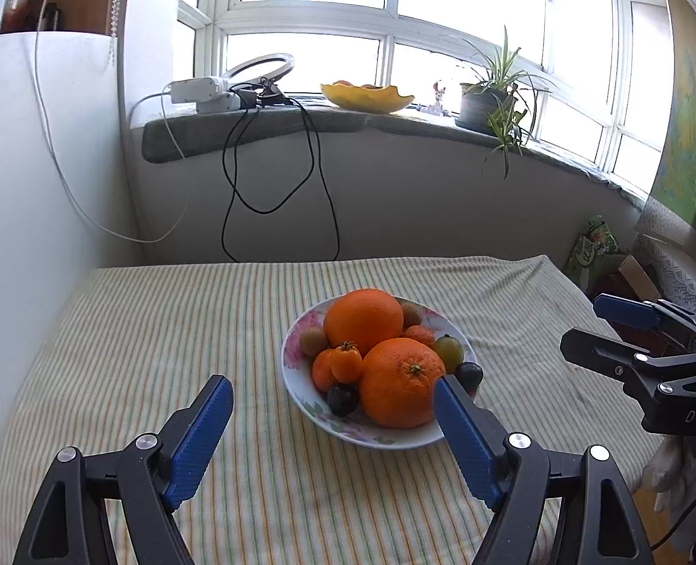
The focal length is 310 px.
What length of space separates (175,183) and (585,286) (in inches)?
43.39

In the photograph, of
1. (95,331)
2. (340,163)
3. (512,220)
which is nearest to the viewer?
(95,331)

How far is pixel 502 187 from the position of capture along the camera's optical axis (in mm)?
626

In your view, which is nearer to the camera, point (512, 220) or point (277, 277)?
point (277, 277)

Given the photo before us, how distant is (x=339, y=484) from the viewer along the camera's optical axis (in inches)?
7.39

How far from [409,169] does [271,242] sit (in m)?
0.313

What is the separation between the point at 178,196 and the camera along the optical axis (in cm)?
50.7

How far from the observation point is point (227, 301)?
340 millimetres

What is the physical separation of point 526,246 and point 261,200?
687mm

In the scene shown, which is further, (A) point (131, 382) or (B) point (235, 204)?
(B) point (235, 204)

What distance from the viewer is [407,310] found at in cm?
29.7

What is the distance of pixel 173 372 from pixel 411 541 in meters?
0.254

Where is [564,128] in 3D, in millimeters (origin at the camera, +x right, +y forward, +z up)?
(1295, 1310, 925)

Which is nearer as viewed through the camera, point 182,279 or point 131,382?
point 131,382

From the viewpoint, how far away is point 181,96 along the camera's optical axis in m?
0.452

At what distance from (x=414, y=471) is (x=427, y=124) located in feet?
1.853

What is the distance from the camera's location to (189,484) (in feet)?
0.199

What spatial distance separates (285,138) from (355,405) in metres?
0.457

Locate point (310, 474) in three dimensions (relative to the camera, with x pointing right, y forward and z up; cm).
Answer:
(-2.6, 19.2, -14.1)

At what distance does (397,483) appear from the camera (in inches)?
7.54

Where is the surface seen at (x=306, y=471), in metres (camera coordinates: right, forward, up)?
(-0.029, 0.194, -0.139)

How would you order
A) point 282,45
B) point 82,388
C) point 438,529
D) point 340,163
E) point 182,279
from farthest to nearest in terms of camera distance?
point 282,45, point 340,163, point 182,279, point 82,388, point 438,529

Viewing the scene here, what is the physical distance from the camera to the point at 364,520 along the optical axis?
0.166m
